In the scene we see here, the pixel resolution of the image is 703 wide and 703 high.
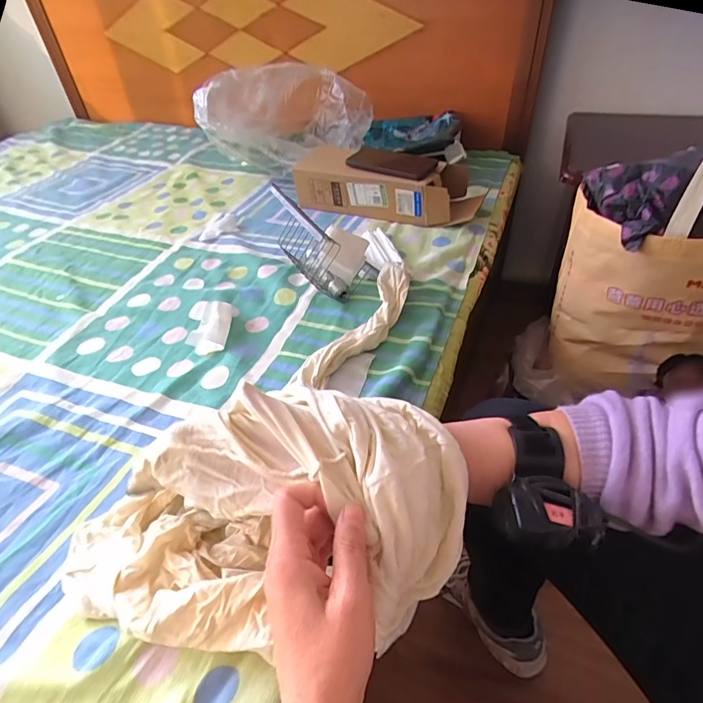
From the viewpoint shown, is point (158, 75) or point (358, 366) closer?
point (358, 366)

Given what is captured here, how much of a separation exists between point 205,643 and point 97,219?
3.018ft

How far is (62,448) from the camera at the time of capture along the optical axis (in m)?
0.495

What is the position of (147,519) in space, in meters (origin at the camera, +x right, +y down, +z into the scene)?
(-0.195, 0.161, 0.420)

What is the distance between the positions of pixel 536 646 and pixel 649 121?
100.5cm

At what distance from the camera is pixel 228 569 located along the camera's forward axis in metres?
0.354

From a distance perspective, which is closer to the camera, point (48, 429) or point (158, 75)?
point (48, 429)

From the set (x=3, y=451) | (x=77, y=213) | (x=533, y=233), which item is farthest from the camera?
(x=533, y=233)

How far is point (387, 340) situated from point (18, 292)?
2.103 ft

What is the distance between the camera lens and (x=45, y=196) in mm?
1066

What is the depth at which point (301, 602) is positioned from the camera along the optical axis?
0.774 feet

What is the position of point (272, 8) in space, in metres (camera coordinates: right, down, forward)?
(-0.178, -0.779, 0.998)

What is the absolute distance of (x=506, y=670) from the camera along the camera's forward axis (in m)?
0.690

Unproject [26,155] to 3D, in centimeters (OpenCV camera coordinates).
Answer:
(-95.8, -57.9, 129.6)

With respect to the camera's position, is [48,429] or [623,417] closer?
[623,417]

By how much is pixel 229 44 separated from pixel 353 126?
19.38 inches

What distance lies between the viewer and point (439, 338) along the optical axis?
597 millimetres

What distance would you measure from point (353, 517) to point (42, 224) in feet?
3.392

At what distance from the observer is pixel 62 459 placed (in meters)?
0.484

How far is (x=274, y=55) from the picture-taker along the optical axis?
1.089 metres

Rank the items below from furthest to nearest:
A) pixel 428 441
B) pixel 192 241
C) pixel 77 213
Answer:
1. pixel 77 213
2. pixel 192 241
3. pixel 428 441

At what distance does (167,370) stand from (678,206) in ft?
2.163

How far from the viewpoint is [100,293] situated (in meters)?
0.730
